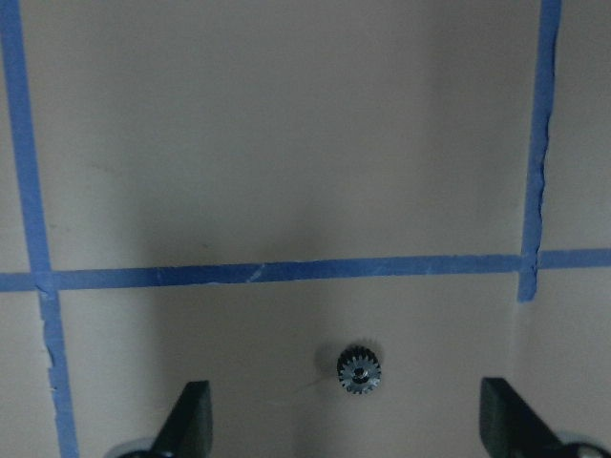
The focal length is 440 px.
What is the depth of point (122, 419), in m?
0.234
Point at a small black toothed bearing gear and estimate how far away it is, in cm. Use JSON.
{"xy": [359, 372], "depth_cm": 23.0}
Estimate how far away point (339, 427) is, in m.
0.241
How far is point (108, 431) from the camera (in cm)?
23.5
